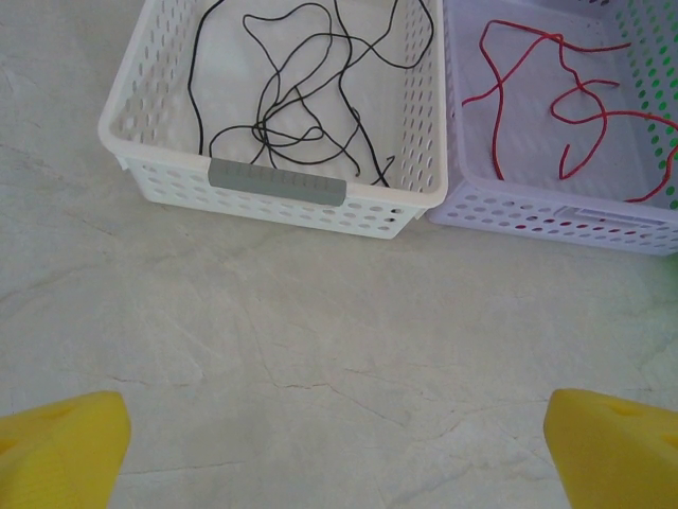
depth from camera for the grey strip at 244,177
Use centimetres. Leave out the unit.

23.6

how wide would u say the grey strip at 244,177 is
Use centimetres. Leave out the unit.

1.6

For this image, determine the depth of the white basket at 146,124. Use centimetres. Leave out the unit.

28.9

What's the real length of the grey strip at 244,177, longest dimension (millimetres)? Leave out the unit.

78

